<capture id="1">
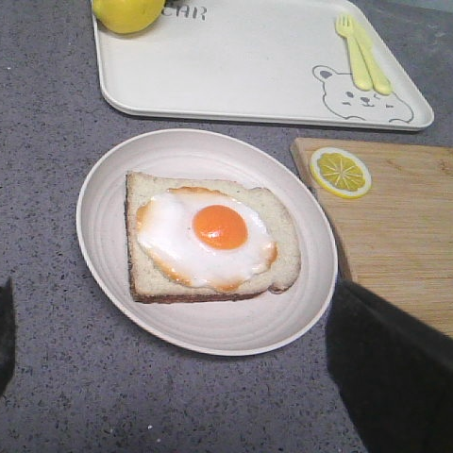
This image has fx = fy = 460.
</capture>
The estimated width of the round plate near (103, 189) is 0.198 meters.
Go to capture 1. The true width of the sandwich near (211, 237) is 0.135 meters.
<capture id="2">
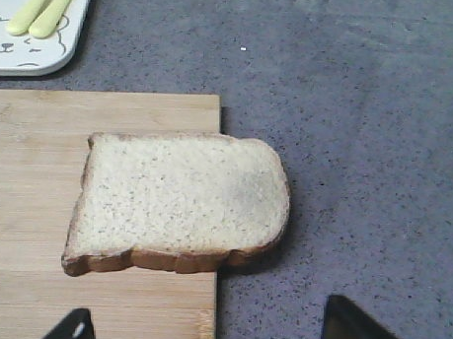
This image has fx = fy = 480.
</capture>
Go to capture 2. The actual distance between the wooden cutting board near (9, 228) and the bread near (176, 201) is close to 0.112 meters.
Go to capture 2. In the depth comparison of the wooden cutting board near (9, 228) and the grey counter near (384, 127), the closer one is the wooden cutting board.
